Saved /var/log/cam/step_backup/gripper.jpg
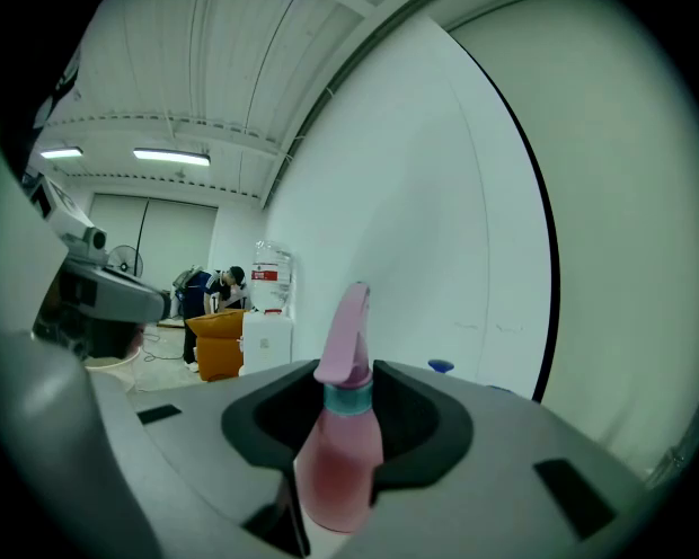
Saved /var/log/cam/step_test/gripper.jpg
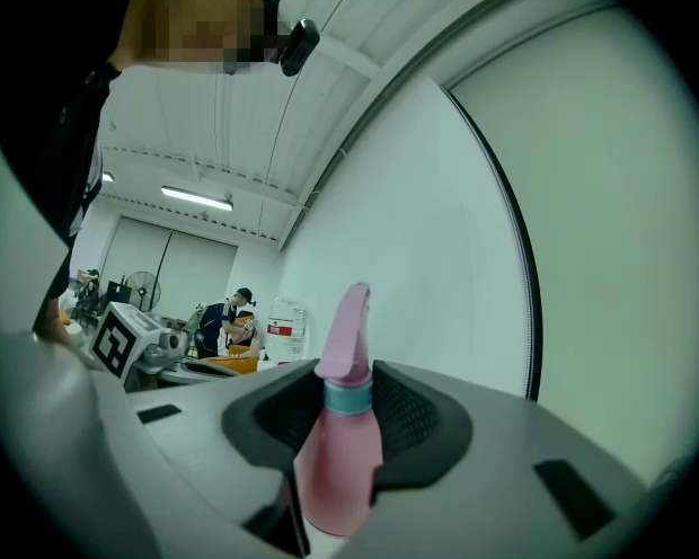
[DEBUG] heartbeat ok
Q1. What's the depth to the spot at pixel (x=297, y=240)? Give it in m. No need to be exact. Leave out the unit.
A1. 2.5

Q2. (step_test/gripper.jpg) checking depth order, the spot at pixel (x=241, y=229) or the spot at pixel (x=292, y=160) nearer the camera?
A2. spot at pixel (x=292, y=160)

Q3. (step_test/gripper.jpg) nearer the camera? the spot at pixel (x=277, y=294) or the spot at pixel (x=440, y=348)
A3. spot at pixel (x=440, y=348)

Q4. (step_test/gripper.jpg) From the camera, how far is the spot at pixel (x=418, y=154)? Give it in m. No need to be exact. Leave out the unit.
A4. 0.5

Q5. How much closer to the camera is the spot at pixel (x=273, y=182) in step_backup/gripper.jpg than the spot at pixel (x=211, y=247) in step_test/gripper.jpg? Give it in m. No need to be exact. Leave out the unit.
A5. 0.8

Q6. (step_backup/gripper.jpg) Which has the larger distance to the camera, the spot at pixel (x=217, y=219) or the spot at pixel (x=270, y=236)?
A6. spot at pixel (x=217, y=219)

